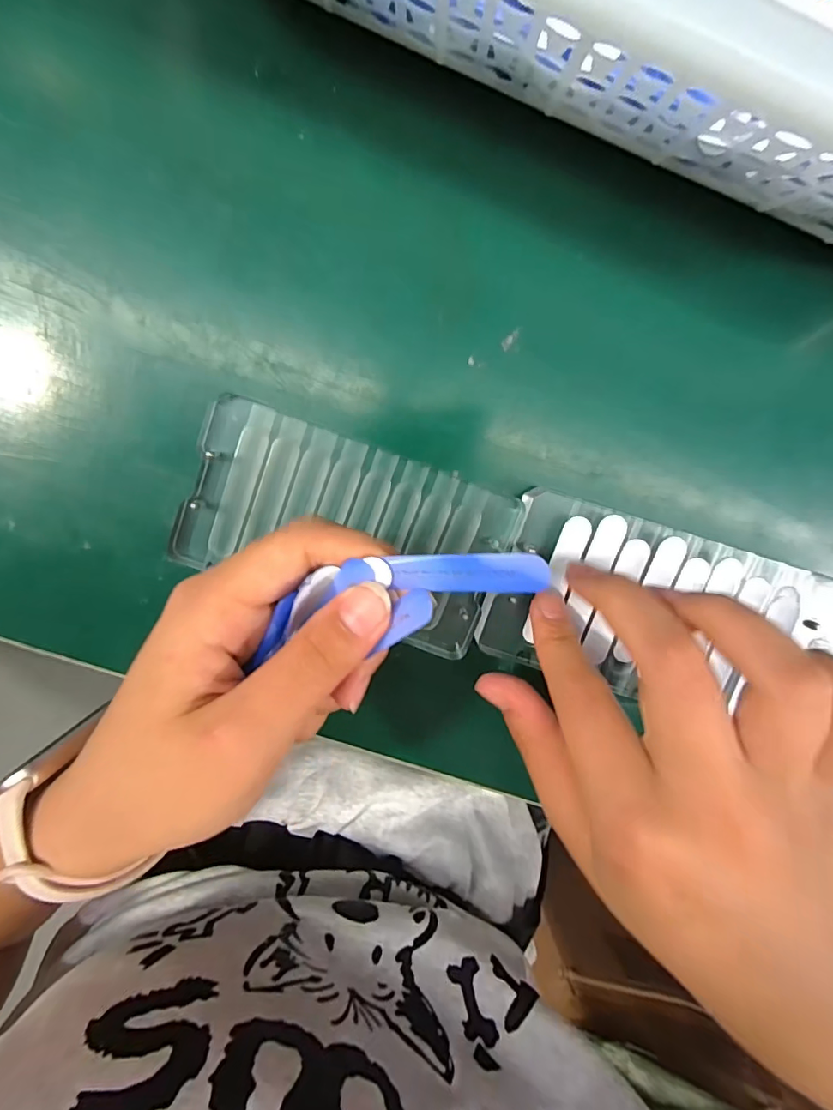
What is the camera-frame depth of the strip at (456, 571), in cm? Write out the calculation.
Edges: (336, 574), (551, 573)
Real size across the line of sight ≈ 5.7 cm
Size in pixels = √((551 - 336)² + (574 - 573)²) = 215 px
Focal length ≈ 490 px
Depth = focal length × real size / size in pixels = 490 × 5.7 / 215 = 13.0 cm
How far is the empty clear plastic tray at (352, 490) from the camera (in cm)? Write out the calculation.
Edges: (199, 437), (510, 547)
Real size across the line of sight ≈ 12.9 cm
Size in pixels = √((510 - 199)² + (547 - 437)²) = 330 px
Depth = focal length × real size / size in pixels = 490 × 12.9 / 330 = 19.2 cm
